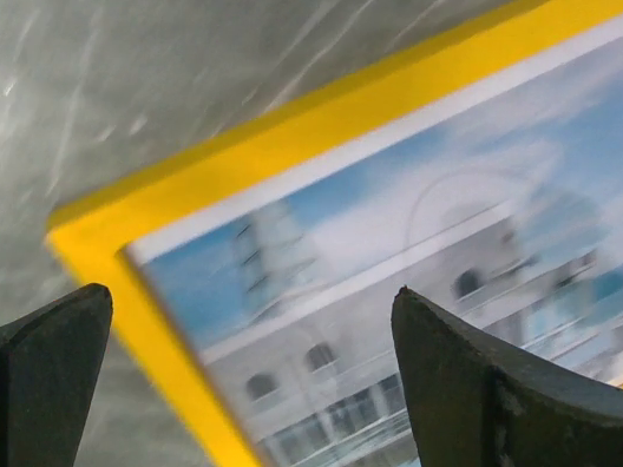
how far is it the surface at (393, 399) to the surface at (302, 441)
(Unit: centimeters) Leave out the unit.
6.5

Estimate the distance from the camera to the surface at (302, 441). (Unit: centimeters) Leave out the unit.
32.5

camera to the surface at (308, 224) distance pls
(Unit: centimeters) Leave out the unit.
24.6

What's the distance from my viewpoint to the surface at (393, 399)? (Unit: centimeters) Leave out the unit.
33.3

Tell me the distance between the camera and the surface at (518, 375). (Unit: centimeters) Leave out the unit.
8.5

